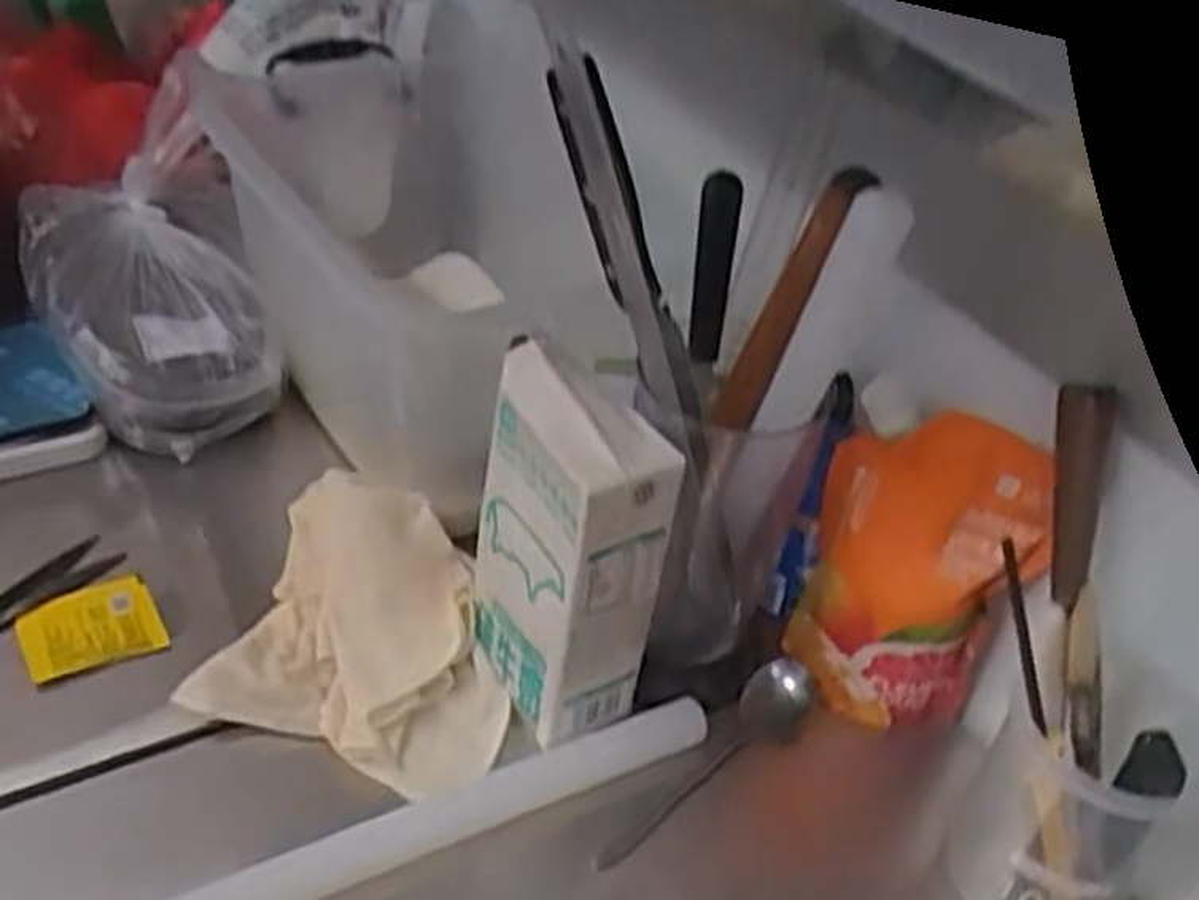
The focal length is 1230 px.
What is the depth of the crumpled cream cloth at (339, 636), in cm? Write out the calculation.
Edges: (211, 656), (490, 770)
Actual size ≈ 17.4 cm
Apparent size = sqrt((490 - 211)^2 + (770 - 656)^2) = 301 px
Distance from the camera = focal length * actual size / apparent size = 1230 * 17.4 / 301 = 71.1 cm
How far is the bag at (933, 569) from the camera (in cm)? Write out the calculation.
Edges: (945, 410), (945, 720)
Actual size ≈ 17.4 cm
Apparent size = 720 - 410 = 310 px
Distance from the camera = focal length * actual size / apparent size = 1230 * 17.4 / 310 = 69.0 cm
